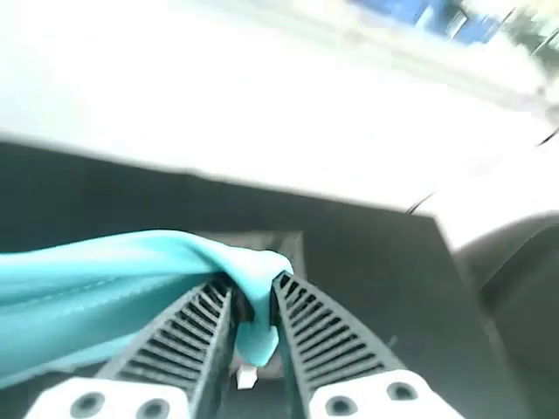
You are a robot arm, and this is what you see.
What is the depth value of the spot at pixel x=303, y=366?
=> 8.7 centimetres from the camera.
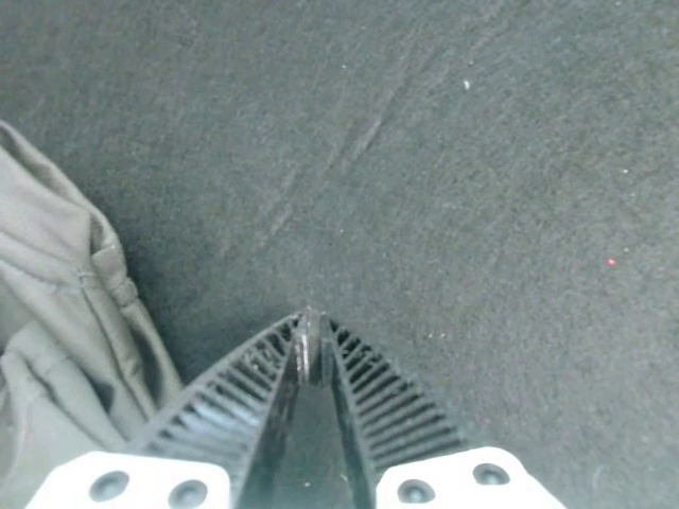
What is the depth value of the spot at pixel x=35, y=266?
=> 13.9 centimetres from the camera.
